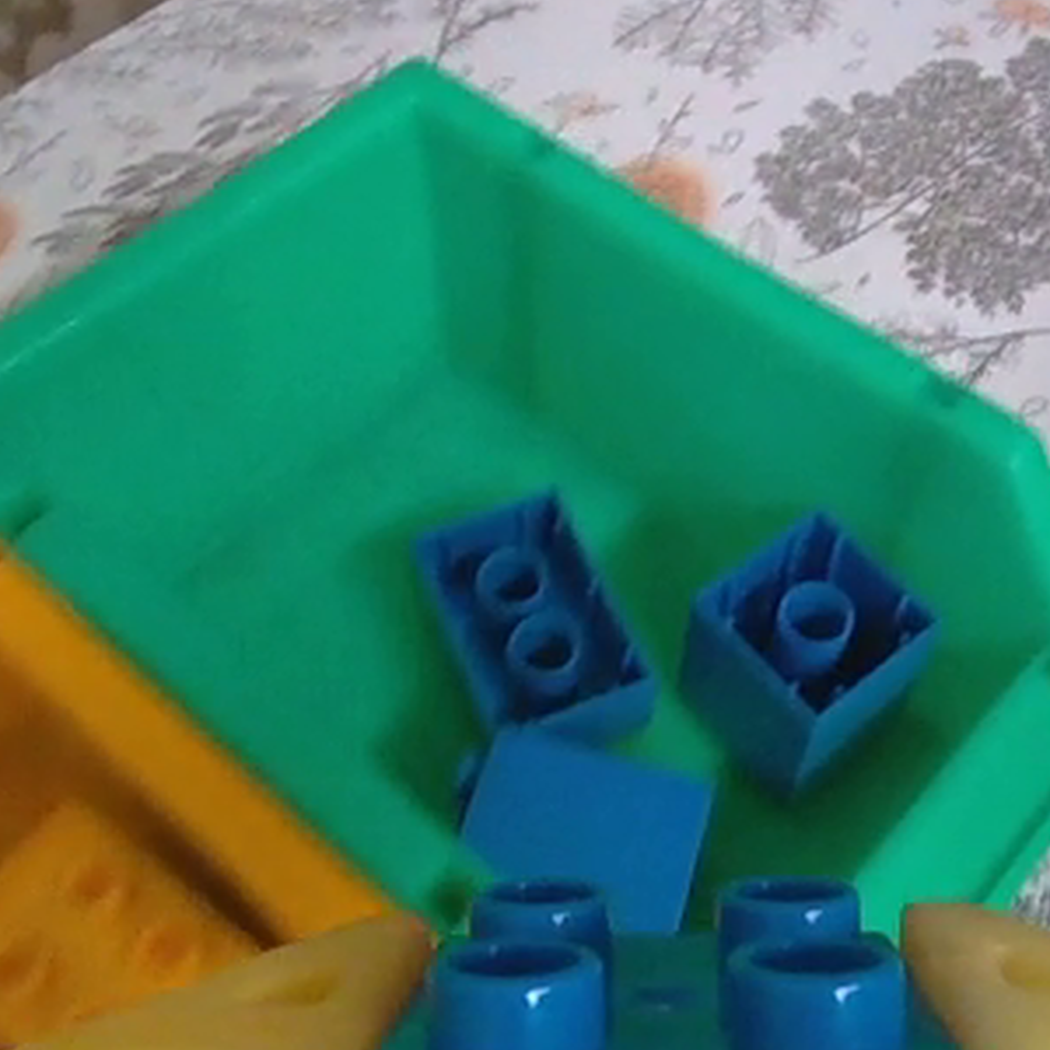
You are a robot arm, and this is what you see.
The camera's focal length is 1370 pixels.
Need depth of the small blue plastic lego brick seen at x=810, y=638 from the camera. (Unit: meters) 0.247 meters
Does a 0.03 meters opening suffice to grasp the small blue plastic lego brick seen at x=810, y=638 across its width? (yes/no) no
